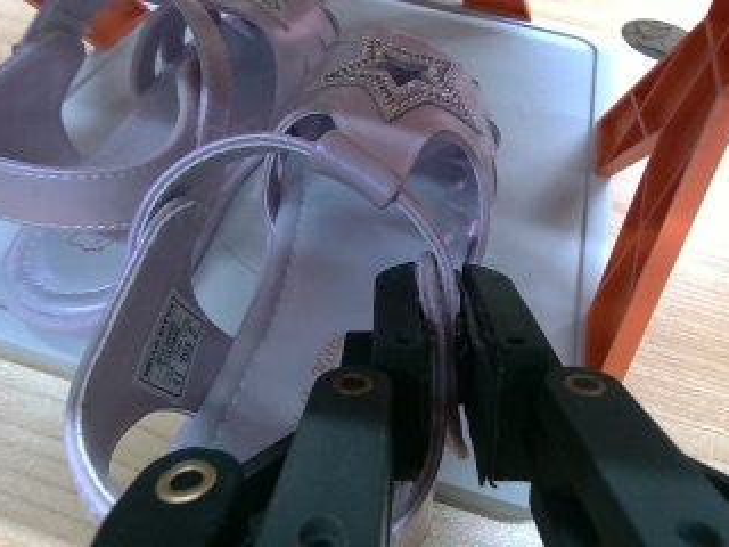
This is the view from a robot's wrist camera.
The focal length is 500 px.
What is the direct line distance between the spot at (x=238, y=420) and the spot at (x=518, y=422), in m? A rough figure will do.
0.07 metres.

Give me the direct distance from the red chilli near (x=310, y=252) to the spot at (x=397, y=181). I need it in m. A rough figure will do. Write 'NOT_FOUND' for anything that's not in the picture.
NOT_FOUND

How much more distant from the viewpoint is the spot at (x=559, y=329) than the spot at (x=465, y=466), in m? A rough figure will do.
0.03 metres.

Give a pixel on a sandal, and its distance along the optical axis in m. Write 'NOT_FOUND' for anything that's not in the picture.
(x=290, y=320), 0.14 metres

